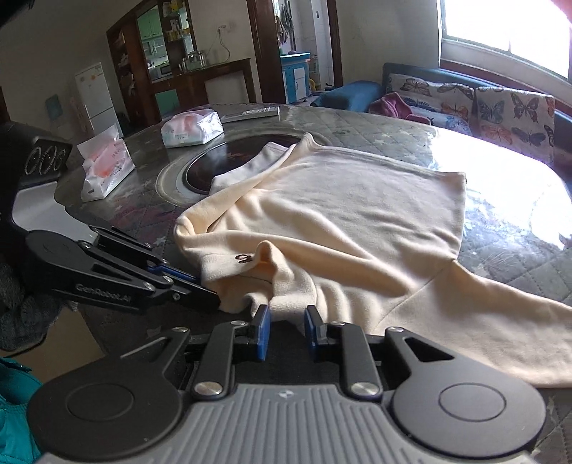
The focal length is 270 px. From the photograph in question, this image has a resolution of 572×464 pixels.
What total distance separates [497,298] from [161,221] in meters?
0.394

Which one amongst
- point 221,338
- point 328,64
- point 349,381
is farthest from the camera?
point 328,64

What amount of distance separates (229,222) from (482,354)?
267 mm

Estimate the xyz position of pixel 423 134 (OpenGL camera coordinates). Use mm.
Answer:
(287, 238, -466)

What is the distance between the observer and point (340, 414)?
4.7 centimetres

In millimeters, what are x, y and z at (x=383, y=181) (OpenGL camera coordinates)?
(129, 87, -329)

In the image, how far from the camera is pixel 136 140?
0.716 meters

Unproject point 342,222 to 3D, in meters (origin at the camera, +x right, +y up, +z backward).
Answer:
(0.060, 0.027, -0.276)

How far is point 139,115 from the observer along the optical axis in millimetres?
3555

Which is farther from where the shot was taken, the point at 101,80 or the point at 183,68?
the point at 101,80

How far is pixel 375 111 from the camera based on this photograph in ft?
4.469

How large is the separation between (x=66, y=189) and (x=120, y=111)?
4352mm

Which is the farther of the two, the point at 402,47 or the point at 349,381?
the point at 402,47

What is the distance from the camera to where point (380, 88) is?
4.994ft

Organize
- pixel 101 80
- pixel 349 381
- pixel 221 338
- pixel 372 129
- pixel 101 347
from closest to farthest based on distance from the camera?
pixel 349 381
pixel 221 338
pixel 101 347
pixel 372 129
pixel 101 80

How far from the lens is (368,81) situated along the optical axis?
1.700 metres

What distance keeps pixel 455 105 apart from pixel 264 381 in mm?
1855

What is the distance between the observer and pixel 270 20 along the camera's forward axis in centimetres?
183.4

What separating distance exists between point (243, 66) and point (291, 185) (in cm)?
250.0

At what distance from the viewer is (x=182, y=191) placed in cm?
39.3

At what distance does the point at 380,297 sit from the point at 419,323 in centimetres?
3.8

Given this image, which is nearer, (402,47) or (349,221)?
(349,221)

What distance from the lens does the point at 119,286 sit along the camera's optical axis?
0.402 ft
